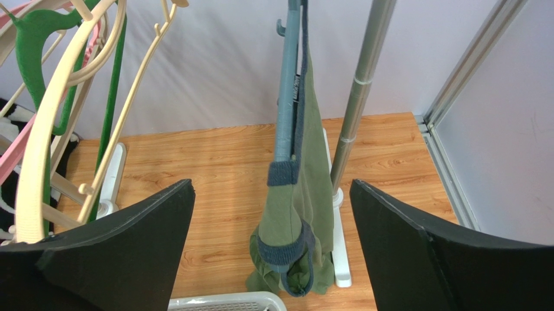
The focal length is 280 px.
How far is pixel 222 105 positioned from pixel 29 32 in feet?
1.487

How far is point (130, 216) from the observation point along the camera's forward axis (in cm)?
9.5

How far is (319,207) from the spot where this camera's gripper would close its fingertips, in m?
0.286

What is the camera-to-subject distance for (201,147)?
734mm

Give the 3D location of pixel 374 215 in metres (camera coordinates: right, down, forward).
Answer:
(0.041, 0.025, 0.114)

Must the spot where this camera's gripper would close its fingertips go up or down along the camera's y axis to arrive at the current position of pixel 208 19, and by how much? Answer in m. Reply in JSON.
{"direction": "up", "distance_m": 0.262}

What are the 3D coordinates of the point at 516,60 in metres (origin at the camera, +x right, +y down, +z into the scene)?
(0.441, -0.171, 0.501)

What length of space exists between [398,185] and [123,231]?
66.2 centimetres

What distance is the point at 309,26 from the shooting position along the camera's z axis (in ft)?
1.727

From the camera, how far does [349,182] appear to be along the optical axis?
659mm

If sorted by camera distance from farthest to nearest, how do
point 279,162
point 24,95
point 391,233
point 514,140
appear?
point 24,95
point 514,140
point 279,162
point 391,233

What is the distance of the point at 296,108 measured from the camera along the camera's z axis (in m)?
0.206

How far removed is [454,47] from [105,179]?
847 millimetres

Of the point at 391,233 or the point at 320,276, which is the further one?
the point at 320,276

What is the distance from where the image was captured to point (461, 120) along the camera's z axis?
2.179 feet

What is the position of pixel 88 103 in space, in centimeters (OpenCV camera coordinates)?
(-43.8, -12.2, 65.7)

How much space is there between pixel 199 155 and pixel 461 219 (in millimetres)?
643

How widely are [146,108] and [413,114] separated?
706 millimetres

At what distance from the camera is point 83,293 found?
64mm

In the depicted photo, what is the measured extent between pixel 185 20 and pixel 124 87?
237 mm

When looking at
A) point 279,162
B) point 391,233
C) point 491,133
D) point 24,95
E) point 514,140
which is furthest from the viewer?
point 24,95

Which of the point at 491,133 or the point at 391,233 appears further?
the point at 491,133

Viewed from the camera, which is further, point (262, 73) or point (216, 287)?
point (262, 73)

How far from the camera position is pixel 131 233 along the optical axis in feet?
0.279

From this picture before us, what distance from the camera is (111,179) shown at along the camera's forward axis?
67.8 cm

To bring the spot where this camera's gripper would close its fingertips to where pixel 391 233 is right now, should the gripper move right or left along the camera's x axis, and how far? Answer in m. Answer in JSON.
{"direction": "right", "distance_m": 0.042}

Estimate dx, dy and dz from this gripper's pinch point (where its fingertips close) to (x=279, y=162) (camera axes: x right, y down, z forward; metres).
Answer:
(0.005, -0.012, 0.037)
